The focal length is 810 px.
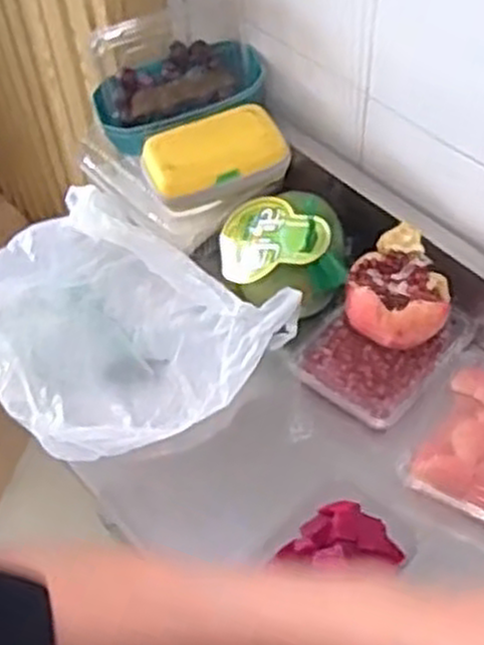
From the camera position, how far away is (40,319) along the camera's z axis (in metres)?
0.933

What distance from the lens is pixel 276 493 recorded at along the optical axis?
0.793 metres

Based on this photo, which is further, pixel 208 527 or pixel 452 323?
pixel 452 323

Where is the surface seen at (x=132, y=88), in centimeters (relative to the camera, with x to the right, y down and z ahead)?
(-13.2, -27.4, 98.8)

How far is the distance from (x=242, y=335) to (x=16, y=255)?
11.67 inches

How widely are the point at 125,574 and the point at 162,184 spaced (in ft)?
1.809

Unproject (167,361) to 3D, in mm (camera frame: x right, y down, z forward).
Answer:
(-85, 46, 909)

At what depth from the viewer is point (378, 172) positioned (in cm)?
93.6

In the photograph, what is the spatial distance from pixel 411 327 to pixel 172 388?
0.870 ft

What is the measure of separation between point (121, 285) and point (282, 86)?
1.006 feet

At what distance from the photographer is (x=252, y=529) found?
0.772m

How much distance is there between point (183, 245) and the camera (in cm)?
94.4

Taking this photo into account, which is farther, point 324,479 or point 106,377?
point 106,377

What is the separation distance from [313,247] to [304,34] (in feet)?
0.877

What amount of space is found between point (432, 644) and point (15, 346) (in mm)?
656

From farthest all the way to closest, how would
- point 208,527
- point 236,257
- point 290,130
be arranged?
point 290,130 → point 236,257 → point 208,527

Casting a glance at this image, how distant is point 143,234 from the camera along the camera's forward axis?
0.917 metres

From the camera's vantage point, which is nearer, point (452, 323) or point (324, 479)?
point (324, 479)

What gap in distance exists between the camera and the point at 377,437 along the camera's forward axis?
844 millimetres

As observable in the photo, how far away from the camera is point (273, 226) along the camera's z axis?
33.95 inches

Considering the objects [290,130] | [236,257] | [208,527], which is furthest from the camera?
[290,130]

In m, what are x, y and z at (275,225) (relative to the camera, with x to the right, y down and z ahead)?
(0.034, -0.099, 0.861)

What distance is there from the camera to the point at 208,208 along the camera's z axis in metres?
0.934
